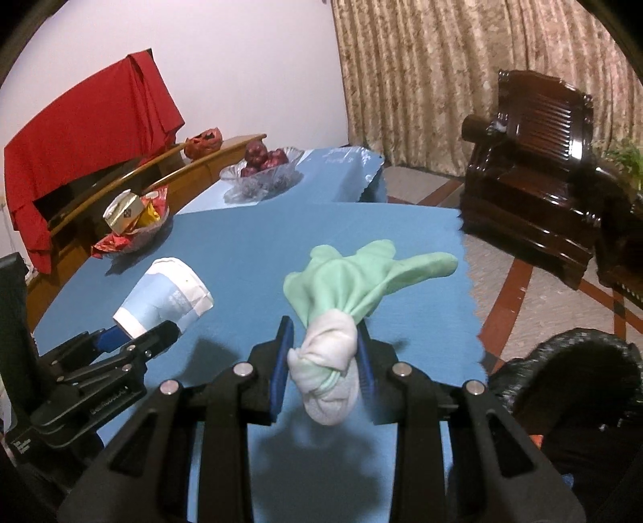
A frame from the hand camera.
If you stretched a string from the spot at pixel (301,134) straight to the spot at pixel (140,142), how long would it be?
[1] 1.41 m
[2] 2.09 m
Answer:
[1] 1.41 m
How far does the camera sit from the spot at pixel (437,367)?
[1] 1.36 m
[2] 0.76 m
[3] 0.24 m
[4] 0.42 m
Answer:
[3] 0.24 m
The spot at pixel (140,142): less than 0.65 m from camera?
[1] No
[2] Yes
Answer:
[1] No
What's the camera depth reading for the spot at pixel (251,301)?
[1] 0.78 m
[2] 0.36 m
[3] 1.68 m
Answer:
[2] 0.36 m
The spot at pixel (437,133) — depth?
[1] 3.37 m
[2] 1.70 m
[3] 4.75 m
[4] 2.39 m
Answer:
[2] 1.70 m
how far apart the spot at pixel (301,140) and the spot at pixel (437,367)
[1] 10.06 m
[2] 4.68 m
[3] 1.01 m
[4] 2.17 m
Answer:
[4] 2.17 m
